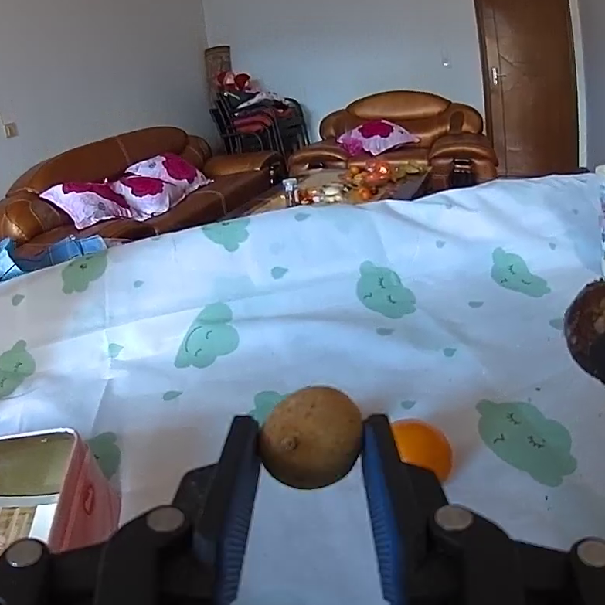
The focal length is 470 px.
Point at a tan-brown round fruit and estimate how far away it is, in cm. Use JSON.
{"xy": [310, 438], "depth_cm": 10.6}
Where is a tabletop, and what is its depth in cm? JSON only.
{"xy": [400, 277], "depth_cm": 39.1}
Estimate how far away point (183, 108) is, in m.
3.866
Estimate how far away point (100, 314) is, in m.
0.358
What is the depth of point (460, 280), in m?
0.383
